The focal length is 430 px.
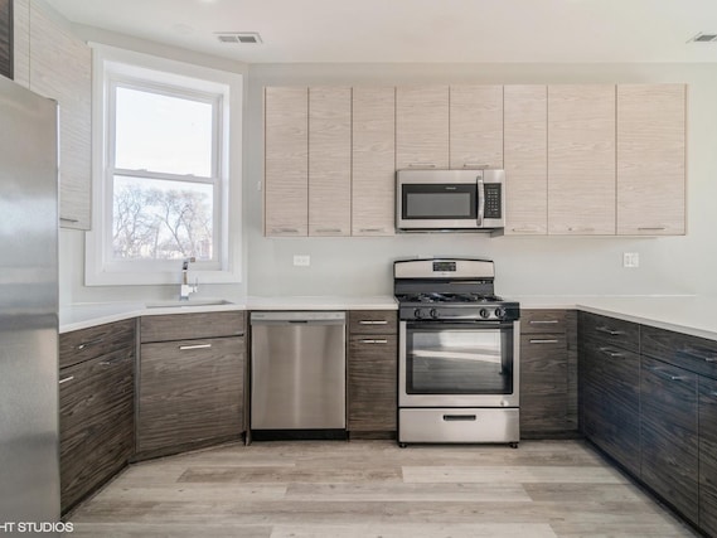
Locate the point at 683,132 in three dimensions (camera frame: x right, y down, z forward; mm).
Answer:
(2243, -938, 2886)

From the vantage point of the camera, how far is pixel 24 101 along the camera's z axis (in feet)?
4.11

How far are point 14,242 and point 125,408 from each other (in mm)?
1491

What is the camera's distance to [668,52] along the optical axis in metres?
3.06

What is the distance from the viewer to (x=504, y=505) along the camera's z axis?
2.03 metres

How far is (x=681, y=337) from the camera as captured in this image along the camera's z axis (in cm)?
181

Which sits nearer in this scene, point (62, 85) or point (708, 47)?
point (62, 85)

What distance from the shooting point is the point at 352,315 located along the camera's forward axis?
2.78 m

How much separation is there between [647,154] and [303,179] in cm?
239

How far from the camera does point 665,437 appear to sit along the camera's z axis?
190 centimetres

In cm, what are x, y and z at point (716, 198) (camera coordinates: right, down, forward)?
(275, -54, 321)

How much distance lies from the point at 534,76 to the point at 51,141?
3208 mm

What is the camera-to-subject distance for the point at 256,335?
109 inches

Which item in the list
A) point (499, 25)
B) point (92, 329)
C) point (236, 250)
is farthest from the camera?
point (236, 250)

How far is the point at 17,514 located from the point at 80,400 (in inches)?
33.9

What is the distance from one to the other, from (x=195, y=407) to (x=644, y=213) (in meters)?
3.23

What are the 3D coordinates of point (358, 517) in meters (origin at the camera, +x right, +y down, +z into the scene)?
(0.00, 1.13, 1.97)

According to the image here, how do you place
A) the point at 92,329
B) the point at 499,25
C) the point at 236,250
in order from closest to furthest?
the point at 92,329
the point at 499,25
the point at 236,250

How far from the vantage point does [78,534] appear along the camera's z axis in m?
1.89

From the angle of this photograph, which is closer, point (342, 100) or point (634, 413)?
point (634, 413)

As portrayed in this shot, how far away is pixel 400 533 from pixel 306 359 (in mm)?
1189

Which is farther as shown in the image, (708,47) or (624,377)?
(708,47)

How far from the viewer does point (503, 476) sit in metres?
2.31
